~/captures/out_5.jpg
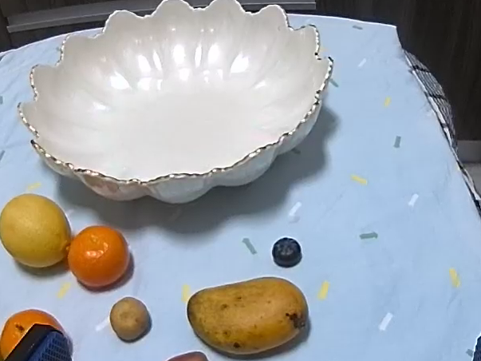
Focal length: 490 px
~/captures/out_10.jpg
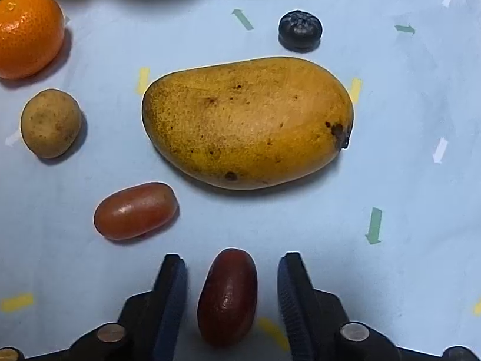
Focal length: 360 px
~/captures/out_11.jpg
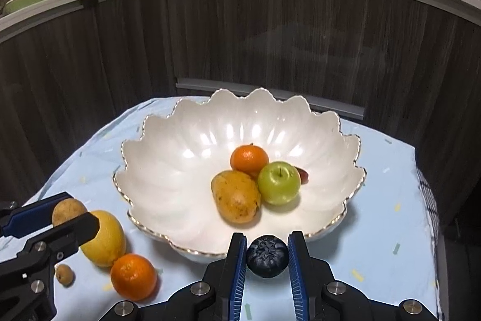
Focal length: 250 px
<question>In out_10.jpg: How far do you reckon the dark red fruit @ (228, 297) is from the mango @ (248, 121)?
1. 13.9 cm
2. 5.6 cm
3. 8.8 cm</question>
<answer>2.</answer>
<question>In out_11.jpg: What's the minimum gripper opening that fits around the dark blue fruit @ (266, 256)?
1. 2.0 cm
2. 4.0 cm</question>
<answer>1.</answer>
